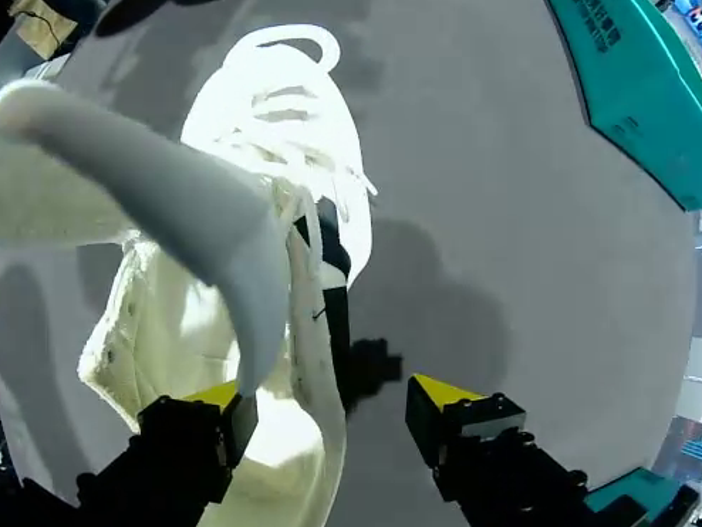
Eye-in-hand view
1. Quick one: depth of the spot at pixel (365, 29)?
20.4 cm
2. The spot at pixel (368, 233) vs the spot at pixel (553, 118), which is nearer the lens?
The spot at pixel (368, 233)
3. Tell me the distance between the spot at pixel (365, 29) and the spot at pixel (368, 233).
18.7 cm
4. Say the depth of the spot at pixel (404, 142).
19.7 cm
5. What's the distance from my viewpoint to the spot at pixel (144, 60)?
18.3 cm
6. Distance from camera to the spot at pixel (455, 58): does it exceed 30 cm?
No
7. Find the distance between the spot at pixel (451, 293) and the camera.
19.0 cm
